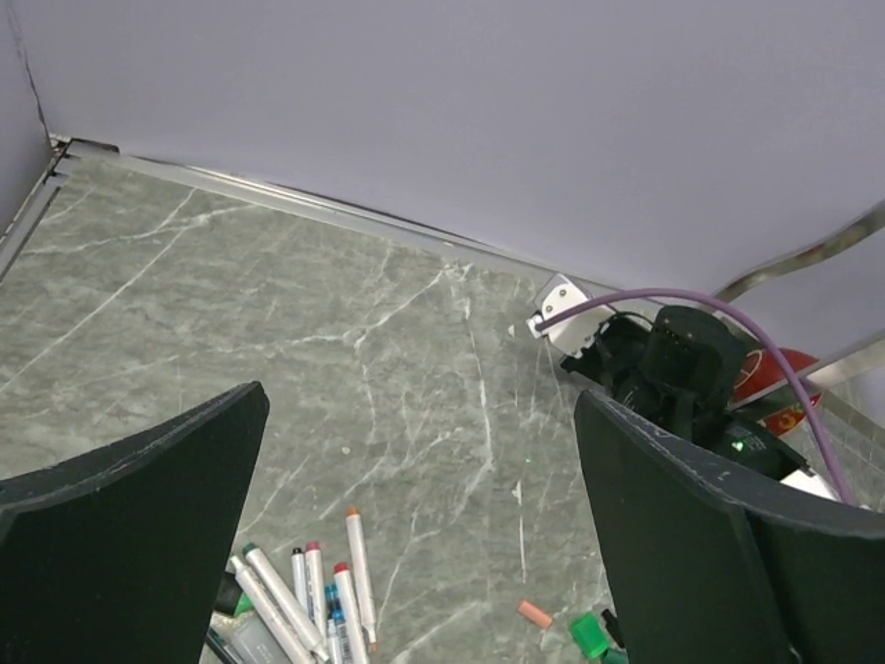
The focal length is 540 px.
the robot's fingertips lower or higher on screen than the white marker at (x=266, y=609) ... higher
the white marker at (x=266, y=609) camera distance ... 0.398 metres
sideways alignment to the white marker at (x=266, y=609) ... 0.124 metres left
